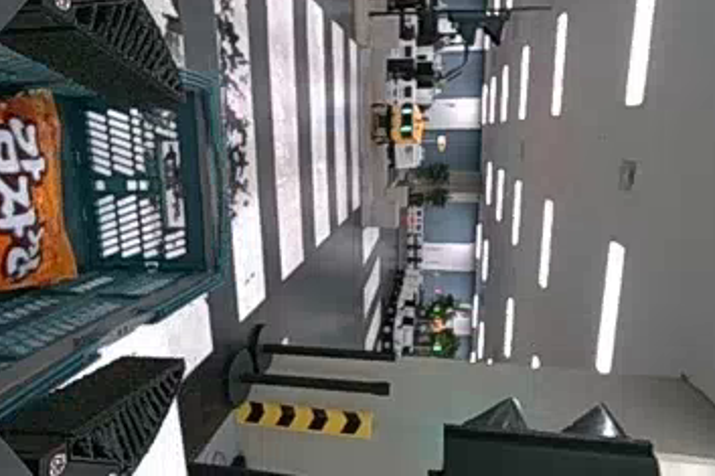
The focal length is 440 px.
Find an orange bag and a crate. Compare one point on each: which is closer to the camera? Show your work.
Orange bag: pixel (27, 254), depth ≈ 33.8 cm
Crate: pixel (146, 213), depth ≈ 46.4 cm
Comparison: 33.8 < 46.4
Closer to the camera: orange bag
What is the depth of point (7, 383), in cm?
23.1
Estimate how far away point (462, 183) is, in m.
12.649
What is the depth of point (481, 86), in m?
12.309
